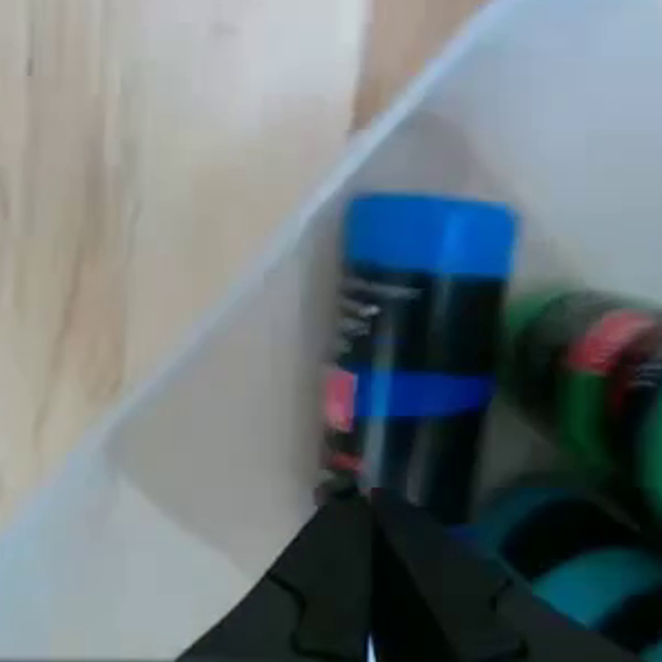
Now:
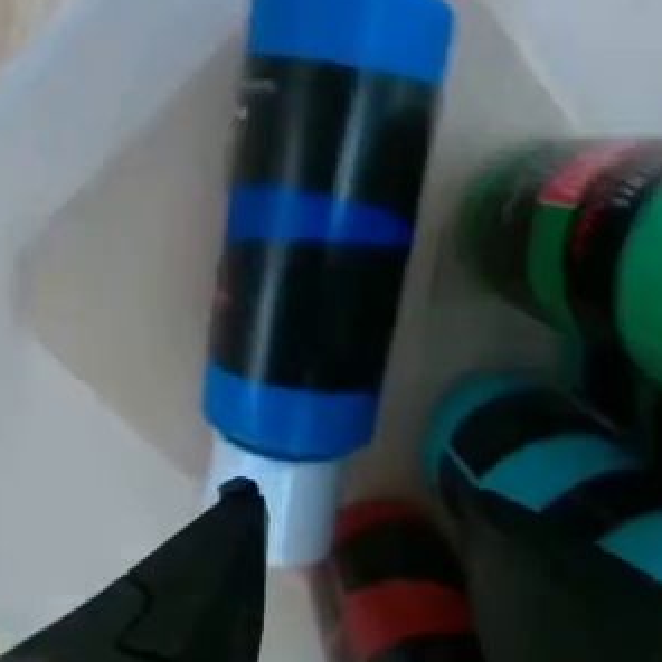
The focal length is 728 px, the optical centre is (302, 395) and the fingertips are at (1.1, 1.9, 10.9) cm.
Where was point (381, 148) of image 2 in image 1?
[461, 333]
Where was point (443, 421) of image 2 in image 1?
[484, 531]
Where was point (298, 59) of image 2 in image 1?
[394, 268]
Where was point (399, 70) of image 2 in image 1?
[474, 271]
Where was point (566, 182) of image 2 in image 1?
[593, 350]
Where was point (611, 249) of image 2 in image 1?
[634, 422]
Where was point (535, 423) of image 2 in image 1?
[580, 538]
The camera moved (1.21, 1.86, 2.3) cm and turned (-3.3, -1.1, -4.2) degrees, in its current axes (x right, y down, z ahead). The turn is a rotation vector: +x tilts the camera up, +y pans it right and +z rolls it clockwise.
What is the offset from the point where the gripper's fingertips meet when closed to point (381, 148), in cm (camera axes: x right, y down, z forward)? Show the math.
Match in image 1: (461, 333)
Lens distortion: small
Corrected for the turn = (461, 333) rotated by (3.3, 1.1, 4.2) degrees = (482, 303)
Disparity in y = 303 - 148 = 155 px
Pixels from centre = 303 - 395 = -92 px
Depth = (focal length * move down - pixels from centre * move ahead) / disparity = (728 * 1.86 - (-92) * 2.3) / 155 = (1354.08 - (-211.6)) / 155 = 1565.68 / 155 = 10.1 cm
Right of the camera = (x - centre x) * depth / focal length = (381 - 302) * 10.1 / 728 = 1.1 cm
Down from the camera = (y - centre y) * depth / focal length = (148 - 395) * 10.1 / 728 = -3.4 cm
From the fingertips = (right, down, depth) - fingertips = (1.1, -3.4, 10.1) - (1.1, 1.9, 10.9) = (0.0, -5.3, -0.8) cm
Is that point where the fingertips would close? no
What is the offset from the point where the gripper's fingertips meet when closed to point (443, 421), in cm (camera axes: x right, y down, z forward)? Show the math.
Match in image 1: (484, 531)
Lens distortion: small
Corrected for the turn = (484, 531) rotated by (3.3, 1.1, 4.2) degrees = (488, 502)
Disparity in y = 502 - 421 = 81 px
Pixels from centre = 502 - 395 = 107 px
Depth = (focal length * move down - pixels from centre * move ahead) / disparity = (728 * 1.86 - 107 * 2.3) / 81 = (1354.08 - 246.1) / 81 = 1107.98 / 81 = 13.7 cm
Right of the camera = (x - centre x) * depth / focal length = (443 - 302) * 13.7 / 728 = 2.7 cm
Down from the camera = (y - centre y) * depth / focal length = (421 - 395) * 13.7 / 728 = 0.5 cm
From the fingertips = (right, down, depth) - fingertips = (2.7, 0.5, 13.7) - (1.1, 1.9, 10.9) = (1.6, -1.4, 2.8) cm
Is that point where the fingertips would close? no
